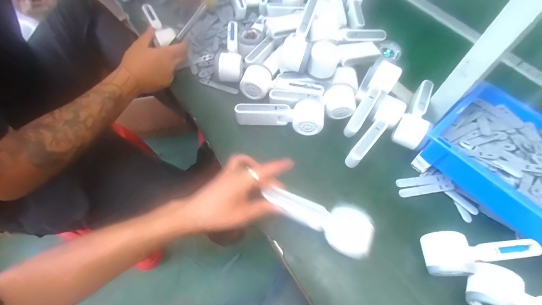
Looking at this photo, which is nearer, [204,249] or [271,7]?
[271,7]

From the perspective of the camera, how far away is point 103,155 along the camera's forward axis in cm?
53.4

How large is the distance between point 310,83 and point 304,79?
0.059ft

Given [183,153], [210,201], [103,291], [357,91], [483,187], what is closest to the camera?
[210,201]

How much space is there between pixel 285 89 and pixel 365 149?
19.1 centimetres

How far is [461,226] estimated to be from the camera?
0.421 meters

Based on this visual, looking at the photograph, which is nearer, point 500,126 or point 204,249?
point 500,126

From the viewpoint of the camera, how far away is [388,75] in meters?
0.496

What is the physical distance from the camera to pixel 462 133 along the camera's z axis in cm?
44.7

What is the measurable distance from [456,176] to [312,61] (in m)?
0.332

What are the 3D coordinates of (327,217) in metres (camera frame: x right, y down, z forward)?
(0.086, 0.099, 0.390)

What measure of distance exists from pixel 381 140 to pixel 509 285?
27.2cm

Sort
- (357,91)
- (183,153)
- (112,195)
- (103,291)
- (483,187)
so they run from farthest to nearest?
(183,153) → (103,291) → (112,195) → (357,91) → (483,187)

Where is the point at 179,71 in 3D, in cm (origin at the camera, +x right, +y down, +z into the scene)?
(-20.7, -18.3, 58.0)

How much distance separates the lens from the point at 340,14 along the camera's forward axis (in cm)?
69.3

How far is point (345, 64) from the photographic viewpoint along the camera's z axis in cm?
52.3

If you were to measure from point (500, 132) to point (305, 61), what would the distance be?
0.363 meters

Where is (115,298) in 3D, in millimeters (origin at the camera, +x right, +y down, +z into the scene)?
(-590, 552, 969)

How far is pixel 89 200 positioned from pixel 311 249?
1.681ft

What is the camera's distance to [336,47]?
0.520 meters

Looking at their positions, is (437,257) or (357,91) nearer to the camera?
(437,257)

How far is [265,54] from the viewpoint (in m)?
0.569

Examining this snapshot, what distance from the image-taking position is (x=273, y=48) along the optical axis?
0.582 meters
